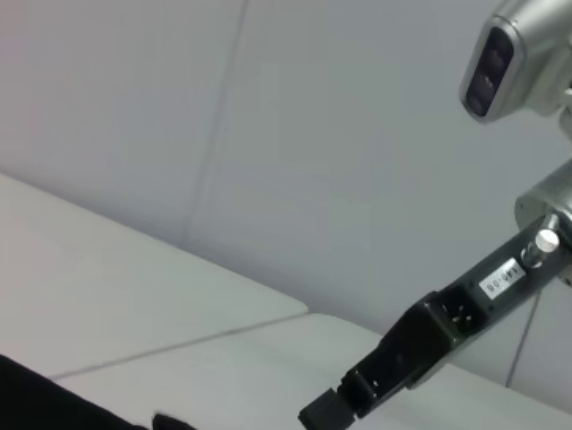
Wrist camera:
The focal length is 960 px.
- Which is further off, the spot at pixel [144, 356] or the spot at pixel [16, 93]?
- the spot at pixel [16, 93]
- Not the pixel distance, the real one: how far is the spot at pixel [415, 229] from the spot at pixel [16, 93]?
- 0.465 m
- I'm wondering how far the spot at pixel [43, 140] is from the spot at pixel [144, 356].
- 0.449 m
